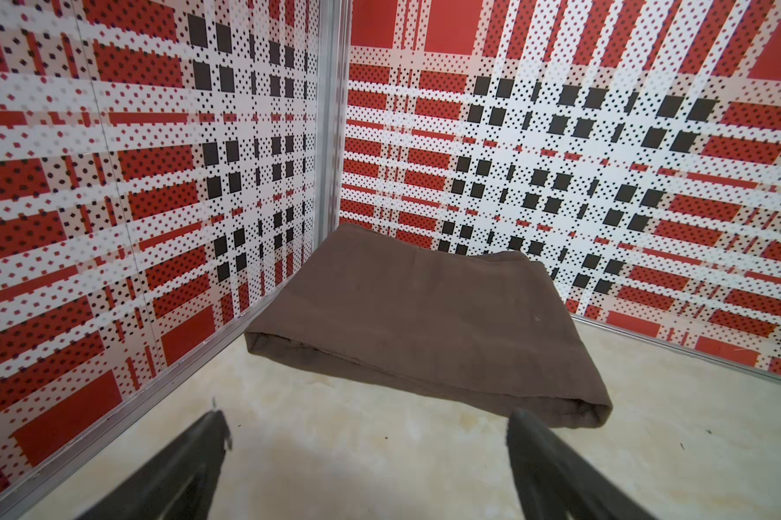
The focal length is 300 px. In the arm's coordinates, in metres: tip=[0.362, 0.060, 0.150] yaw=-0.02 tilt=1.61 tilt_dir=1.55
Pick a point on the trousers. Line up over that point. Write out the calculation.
Trousers: at (431, 327)
Where the gripper would land: below the picture
Offset right in the picture ≈ 0.088 m
Offset up in the picture ≈ 0.204 m
Picture right, in the arm's axes = (cos(yaw), sin(yaw)) = (cos(-0.02), sin(-0.02)) = (1.000, -0.020)
Picture up, in the arm's axes = (-sin(yaw), cos(yaw)) = (0.020, 1.000)
Move = offset right * picture right + offset up * picture up = 0.088 * (1.000, -0.020) + 0.204 * (0.020, 1.000) = (0.092, 0.202) m
New position = tip + move = (0.362, 0.060) + (0.092, 0.202) = (0.454, 0.262) m
Distance to move = sqrt(0.092^2 + 0.202^2) = 0.222 m
Lined up before moving (within 0.02 m)? 0.222 >= 0.02, so no
